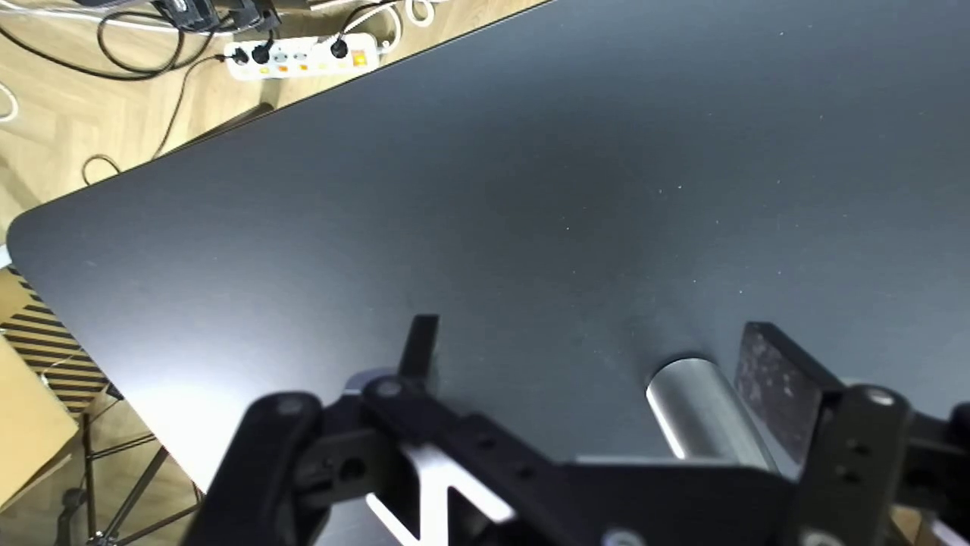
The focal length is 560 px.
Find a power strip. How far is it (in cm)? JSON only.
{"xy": [301, 58], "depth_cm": 114.4}
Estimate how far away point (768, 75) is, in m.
0.524
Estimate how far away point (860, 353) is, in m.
0.675
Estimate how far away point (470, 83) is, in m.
0.522
